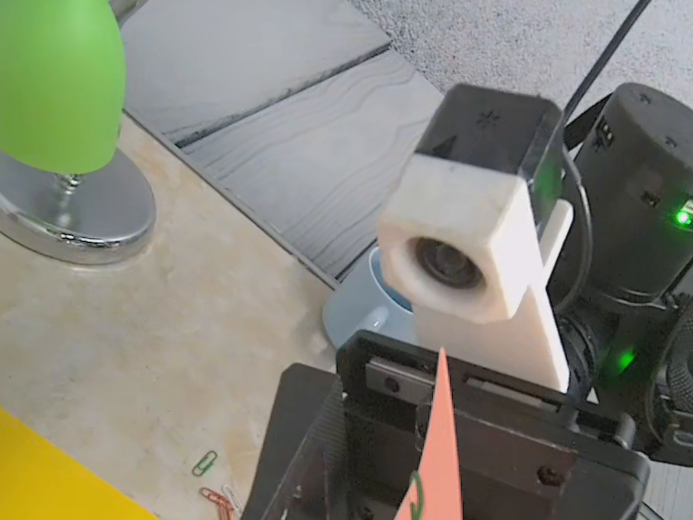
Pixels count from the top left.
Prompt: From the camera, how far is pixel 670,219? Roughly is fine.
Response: Approximately 207 mm.

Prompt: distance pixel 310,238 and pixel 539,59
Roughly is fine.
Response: 317 mm or so.

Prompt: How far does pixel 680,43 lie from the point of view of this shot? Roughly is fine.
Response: About 613 mm.

